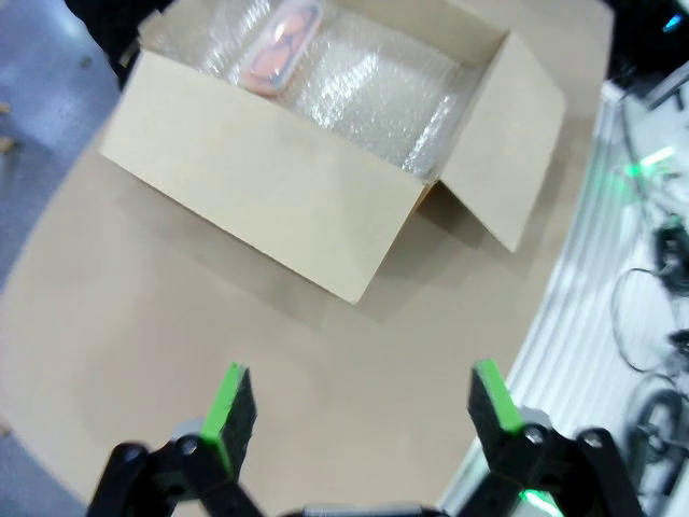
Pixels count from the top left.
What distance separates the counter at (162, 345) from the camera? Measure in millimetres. 384
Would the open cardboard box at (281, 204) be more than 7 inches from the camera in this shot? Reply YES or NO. YES.
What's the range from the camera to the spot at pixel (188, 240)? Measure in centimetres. 40.9
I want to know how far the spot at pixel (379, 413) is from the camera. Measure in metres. 0.388
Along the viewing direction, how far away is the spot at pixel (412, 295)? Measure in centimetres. 41.6
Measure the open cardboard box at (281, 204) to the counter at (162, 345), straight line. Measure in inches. 7.9
